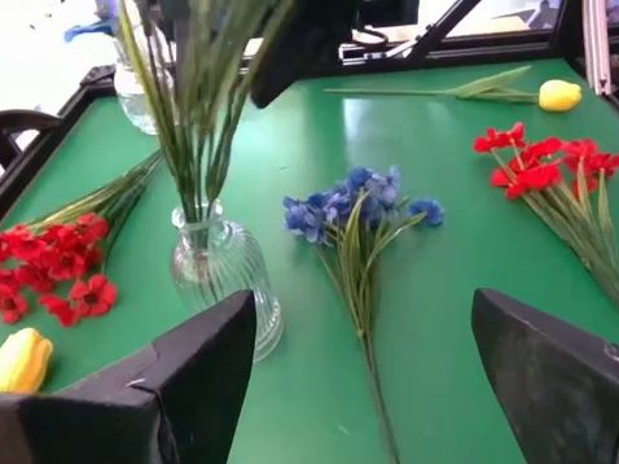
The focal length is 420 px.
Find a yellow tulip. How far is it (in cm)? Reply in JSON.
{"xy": [17, 367], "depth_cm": 29.5}
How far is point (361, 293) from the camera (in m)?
0.337
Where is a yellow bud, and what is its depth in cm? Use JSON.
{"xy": [561, 96], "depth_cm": 51.1}
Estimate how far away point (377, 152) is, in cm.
49.8
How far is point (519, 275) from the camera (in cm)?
35.2
